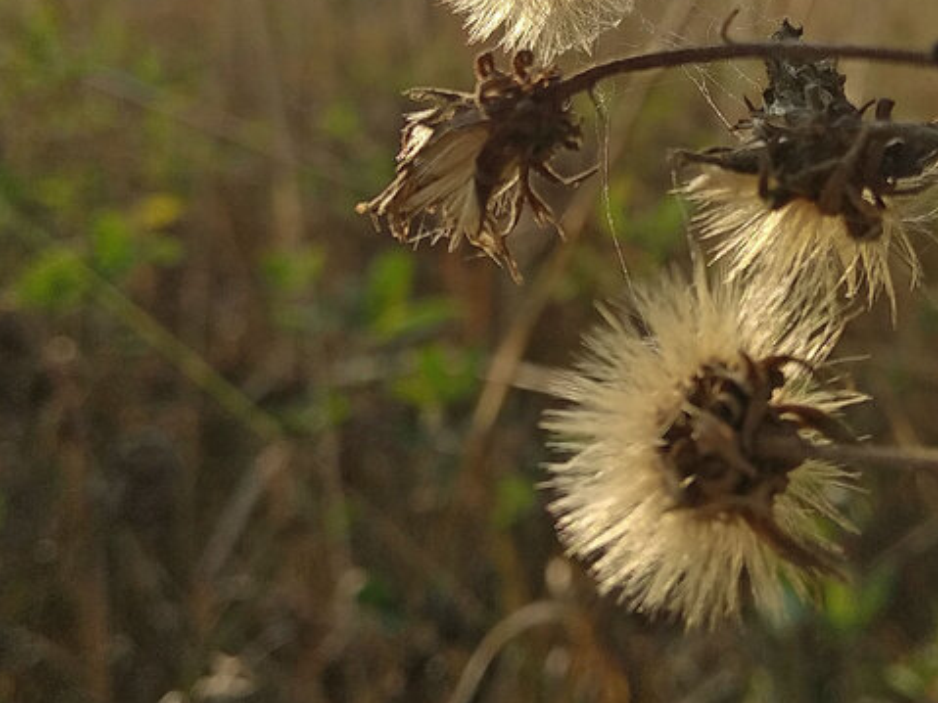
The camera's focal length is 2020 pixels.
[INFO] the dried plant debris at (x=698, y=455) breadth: 0.8 in
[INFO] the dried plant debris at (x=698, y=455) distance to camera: 5.8 in
